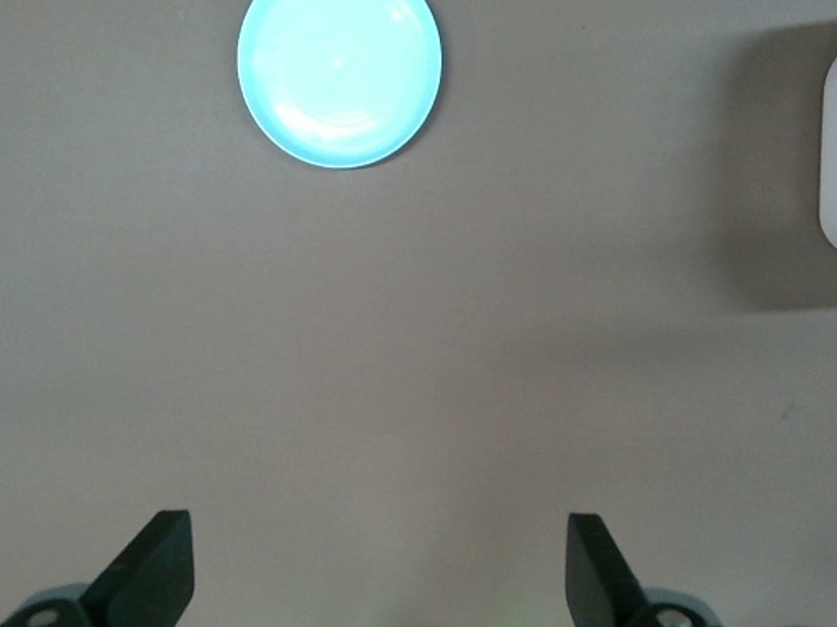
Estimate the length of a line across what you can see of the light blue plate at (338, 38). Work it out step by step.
Actual size ≈ 18.3 cm
Edges: (238, 59), (440, 59)
Size in the image = 440 - 238 = 202 px
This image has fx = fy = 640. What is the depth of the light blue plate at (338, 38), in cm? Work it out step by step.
Distance = focal length · actual size / size in the image = 640 · 18.3 / 202 = 58.0 cm
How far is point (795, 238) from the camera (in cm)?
59.6
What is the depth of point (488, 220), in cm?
60.8
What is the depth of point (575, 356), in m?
0.631
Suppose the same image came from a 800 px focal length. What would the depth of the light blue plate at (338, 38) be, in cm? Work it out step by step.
Distance = focal length · actual size / size in the image = 800 · 18.3 / 202 = 72.5 cm
